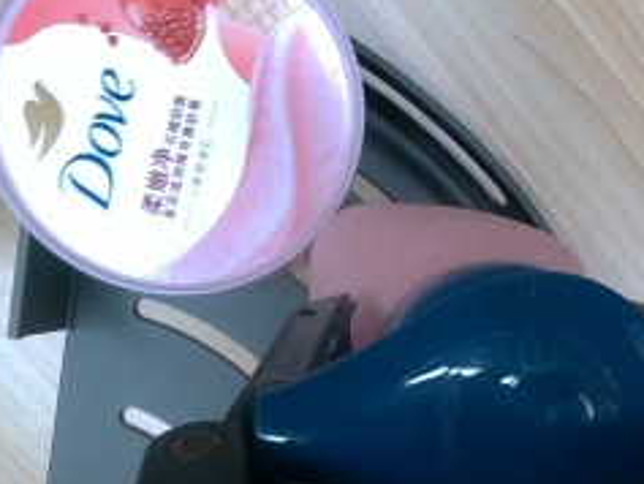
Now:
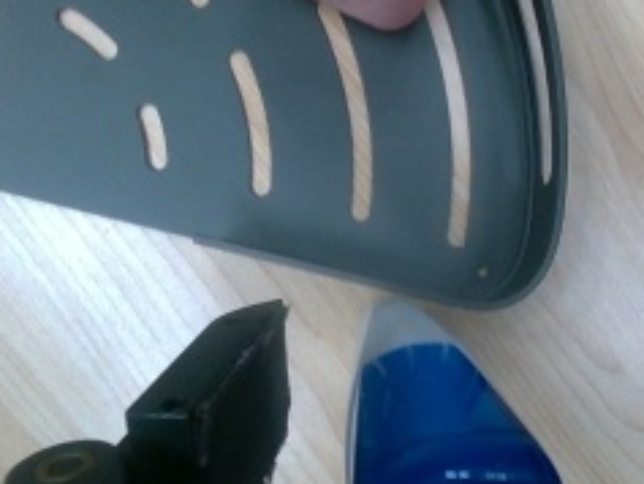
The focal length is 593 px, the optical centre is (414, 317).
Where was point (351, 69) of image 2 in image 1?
hidden
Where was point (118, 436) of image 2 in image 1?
out of view
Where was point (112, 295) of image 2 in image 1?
out of view
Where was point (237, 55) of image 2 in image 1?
hidden
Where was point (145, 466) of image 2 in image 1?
on the gripper
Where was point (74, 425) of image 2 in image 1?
out of view
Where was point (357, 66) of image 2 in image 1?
hidden
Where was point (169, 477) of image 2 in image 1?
on the gripper
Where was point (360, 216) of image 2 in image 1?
out of view
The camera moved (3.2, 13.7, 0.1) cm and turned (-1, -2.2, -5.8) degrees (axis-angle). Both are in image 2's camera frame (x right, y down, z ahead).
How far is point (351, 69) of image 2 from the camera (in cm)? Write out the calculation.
Match in image 1: hidden, so can't triangulate
Estimated depth: about 23.5 cm
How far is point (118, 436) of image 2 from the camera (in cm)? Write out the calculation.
Match in image 1: out of view, so can't triangulate
Estimated depth: about 23.8 cm
